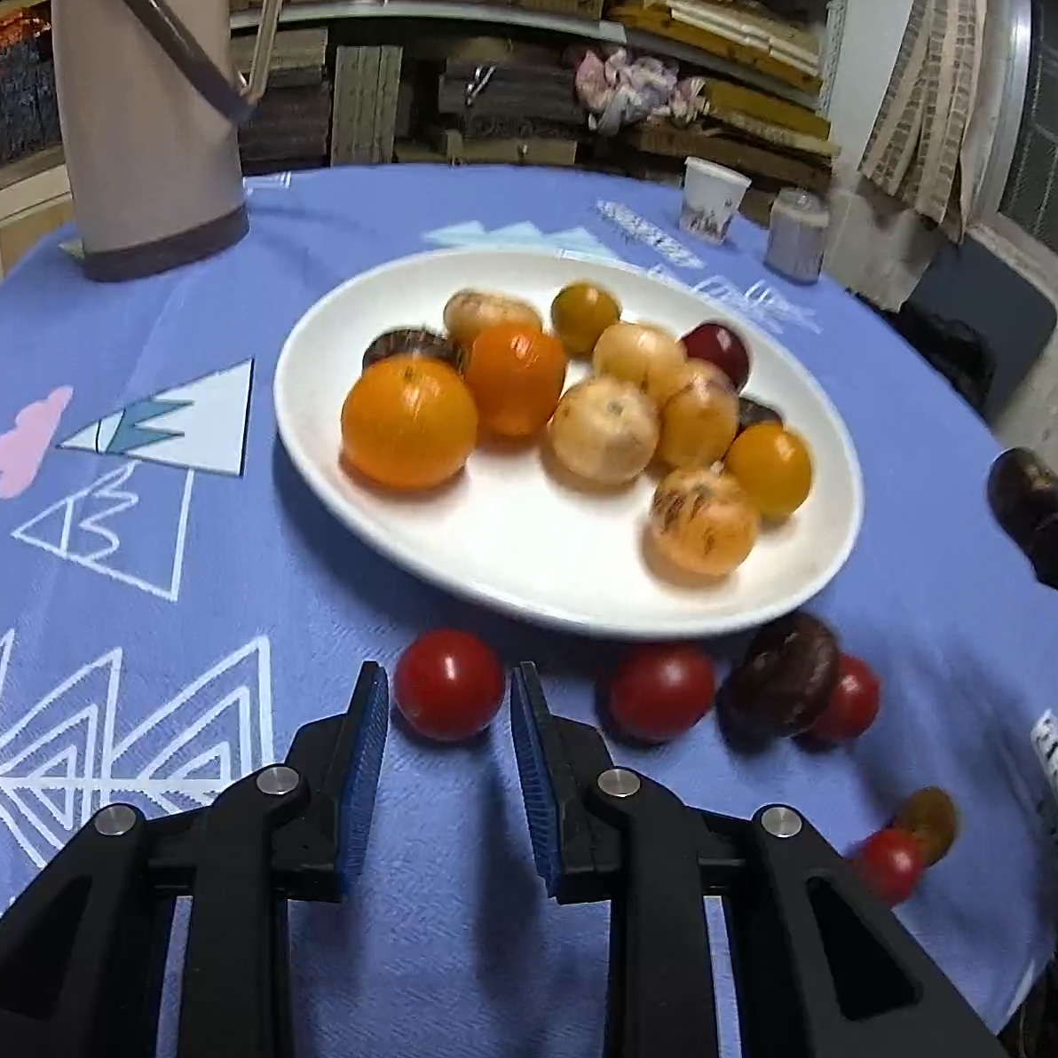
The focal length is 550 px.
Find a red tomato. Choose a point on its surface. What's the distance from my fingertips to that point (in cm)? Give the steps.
Where the fingertips would meet: at (448, 683), depth ≈ 13.1 cm
Red tomato: at (448, 682), depth ≈ 13.5 cm
Forward = object depth - fingertip depth = 13.5 - 13.1 = 0.4 cm
Right of the fingertips ≈ 0.0 cm
Down from the fingertips ≈ 0.1 cm
Straight-line distance = √(forward² + right² + down²) = √(0.4² + 0.0² + 0.1²) = 0.4 cm
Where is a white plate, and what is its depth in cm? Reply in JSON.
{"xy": [519, 540], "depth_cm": 19.1}
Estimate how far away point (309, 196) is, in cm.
46.0
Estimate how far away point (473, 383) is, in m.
0.199
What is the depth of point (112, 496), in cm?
20.2
